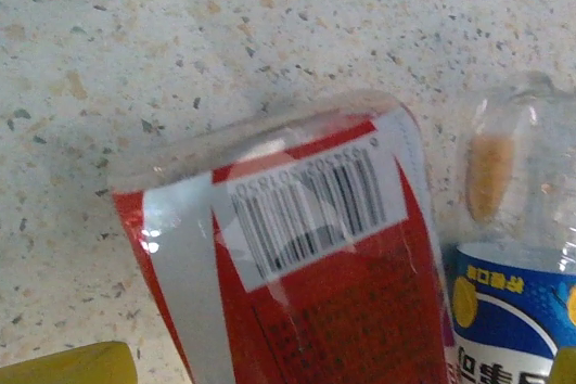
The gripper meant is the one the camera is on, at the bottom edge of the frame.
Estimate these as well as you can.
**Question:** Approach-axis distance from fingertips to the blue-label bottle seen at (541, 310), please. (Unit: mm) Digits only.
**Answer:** 36

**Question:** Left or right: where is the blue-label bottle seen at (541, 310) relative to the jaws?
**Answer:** right

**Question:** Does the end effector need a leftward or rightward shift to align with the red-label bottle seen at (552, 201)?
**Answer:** right

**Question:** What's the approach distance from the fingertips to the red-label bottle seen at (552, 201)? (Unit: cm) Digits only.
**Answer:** 5.6

